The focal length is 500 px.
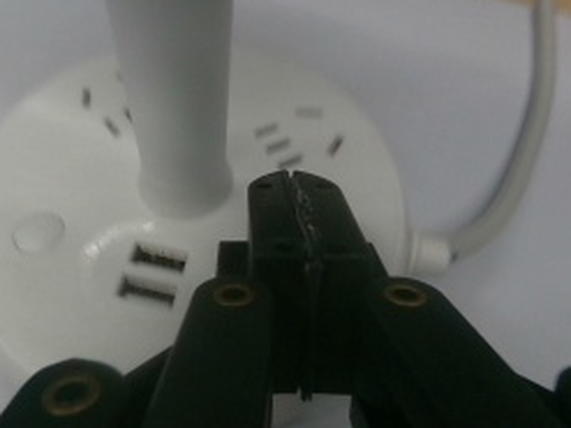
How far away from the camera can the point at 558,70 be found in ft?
0.713

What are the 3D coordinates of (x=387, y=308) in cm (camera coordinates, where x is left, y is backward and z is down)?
(-1.4, -7.2, 1.3)

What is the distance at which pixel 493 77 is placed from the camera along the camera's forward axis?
8.35 inches

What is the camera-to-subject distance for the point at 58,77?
0.145 meters

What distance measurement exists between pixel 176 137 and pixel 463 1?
0.631 ft

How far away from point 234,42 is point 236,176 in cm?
9.7

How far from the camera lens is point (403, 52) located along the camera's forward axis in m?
0.215

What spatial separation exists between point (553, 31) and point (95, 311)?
222 millimetres

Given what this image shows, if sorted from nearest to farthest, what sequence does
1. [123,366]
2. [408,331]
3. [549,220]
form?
[408,331] < [123,366] < [549,220]

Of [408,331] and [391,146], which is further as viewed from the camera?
[391,146]

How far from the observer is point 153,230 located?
0.122 m

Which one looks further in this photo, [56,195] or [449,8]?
[449,8]

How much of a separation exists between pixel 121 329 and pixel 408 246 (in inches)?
2.89

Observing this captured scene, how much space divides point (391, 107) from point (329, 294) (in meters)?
0.133

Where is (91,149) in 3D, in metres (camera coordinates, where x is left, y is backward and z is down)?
(0.053, -0.132, -0.018)

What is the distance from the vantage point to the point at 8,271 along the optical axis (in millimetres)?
112

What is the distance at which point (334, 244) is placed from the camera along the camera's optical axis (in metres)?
0.083

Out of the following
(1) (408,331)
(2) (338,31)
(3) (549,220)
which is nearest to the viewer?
(1) (408,331)

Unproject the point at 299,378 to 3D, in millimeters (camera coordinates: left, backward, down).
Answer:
(-2, -82, 26)

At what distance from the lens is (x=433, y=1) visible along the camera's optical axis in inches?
9.34

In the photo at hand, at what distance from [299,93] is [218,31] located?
7.0 cm

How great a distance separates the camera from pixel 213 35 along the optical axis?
8.6cm

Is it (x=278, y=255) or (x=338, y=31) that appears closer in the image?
(x=278, y=255)
